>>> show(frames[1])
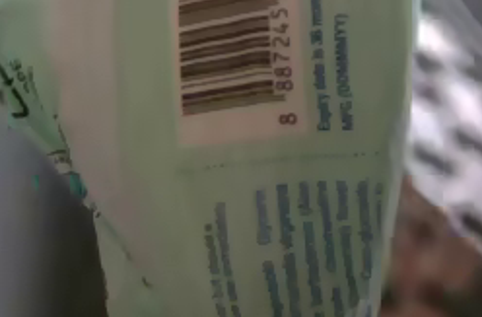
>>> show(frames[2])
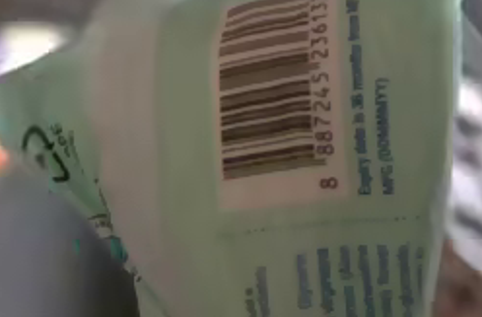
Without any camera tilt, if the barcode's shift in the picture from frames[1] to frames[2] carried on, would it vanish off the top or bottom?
bottom

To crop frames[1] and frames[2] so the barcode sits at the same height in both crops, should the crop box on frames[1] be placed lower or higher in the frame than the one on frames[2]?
higher

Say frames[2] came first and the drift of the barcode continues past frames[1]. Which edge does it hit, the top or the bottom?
the top

